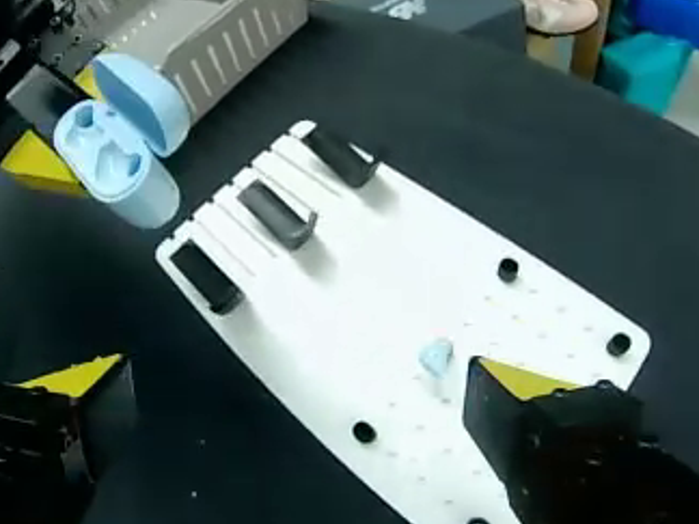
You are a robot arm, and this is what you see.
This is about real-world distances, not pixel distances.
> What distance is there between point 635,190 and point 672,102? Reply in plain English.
The segment joining point 635,190 and point 672,102 has a length of 135.5 centimetres.
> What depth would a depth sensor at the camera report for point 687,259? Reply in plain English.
The depth of point 687,259 is 24.0 centimetres.
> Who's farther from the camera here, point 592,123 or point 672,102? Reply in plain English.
Ranking point 592,123 and point 672,102 by depth, the farther comes out as point 672,102.
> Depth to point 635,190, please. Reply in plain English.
The scene depth at point 635,190 is 27.1 centimetres.
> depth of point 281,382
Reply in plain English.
The camera is separated from point 281,382 by 25.5 centimetres.
